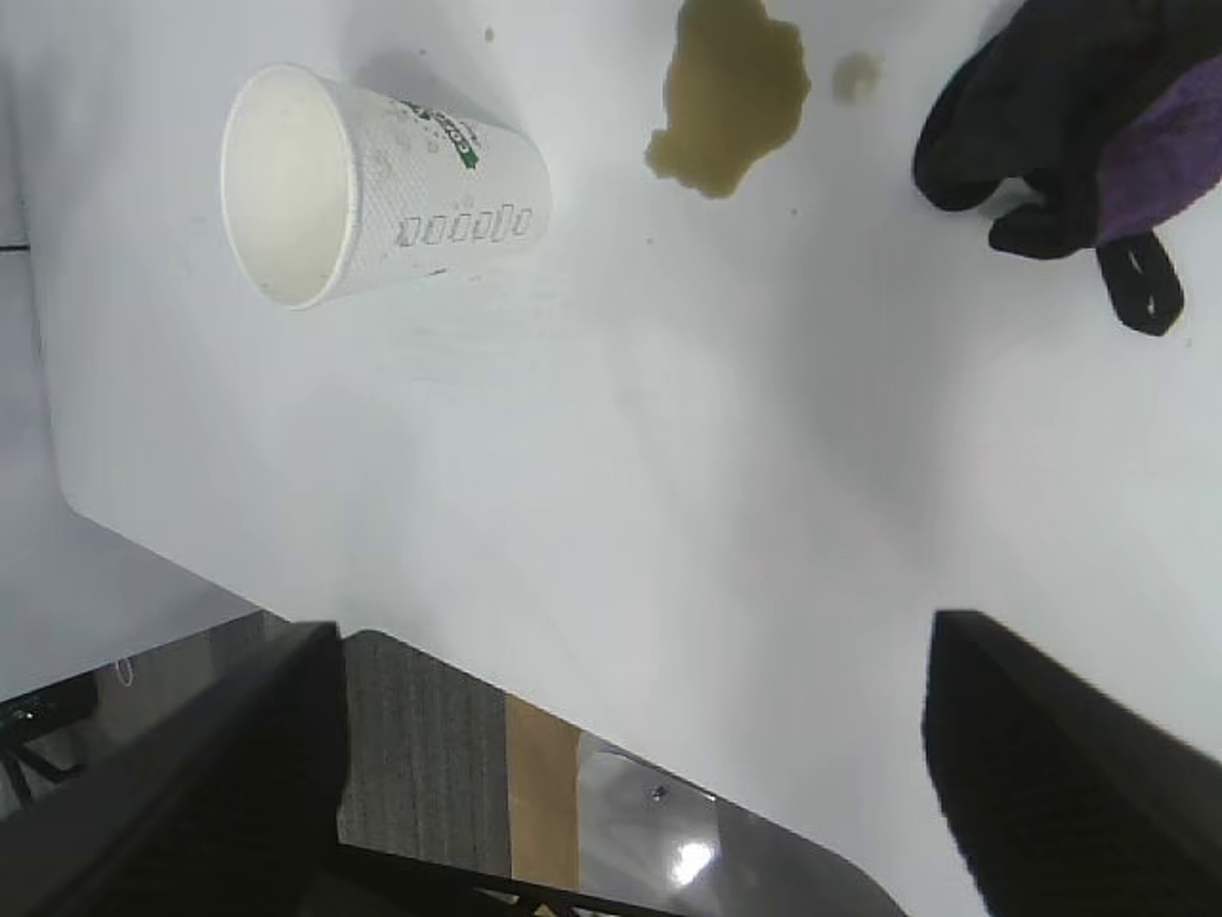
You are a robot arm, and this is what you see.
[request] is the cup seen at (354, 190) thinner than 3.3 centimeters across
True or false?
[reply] false
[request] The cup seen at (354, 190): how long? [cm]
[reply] It comes to about 11.8 centimeters.
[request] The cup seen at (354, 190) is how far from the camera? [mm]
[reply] It's roughly 333 millimeters from the lens.
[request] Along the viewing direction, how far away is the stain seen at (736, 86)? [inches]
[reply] About 14.4 inches.
